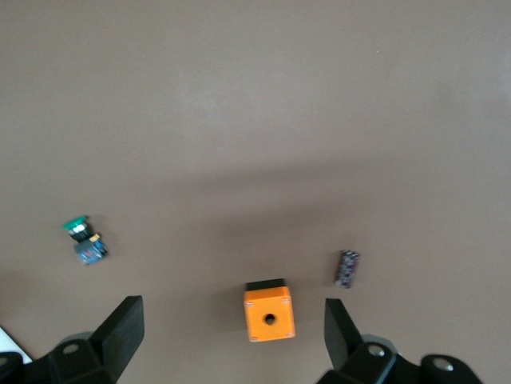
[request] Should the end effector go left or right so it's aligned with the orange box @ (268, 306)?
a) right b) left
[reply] a
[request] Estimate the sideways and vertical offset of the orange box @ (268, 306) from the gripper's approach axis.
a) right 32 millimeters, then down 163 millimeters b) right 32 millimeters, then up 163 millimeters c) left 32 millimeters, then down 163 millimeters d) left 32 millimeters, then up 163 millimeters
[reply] a
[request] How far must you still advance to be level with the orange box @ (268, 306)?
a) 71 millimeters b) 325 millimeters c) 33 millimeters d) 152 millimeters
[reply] b
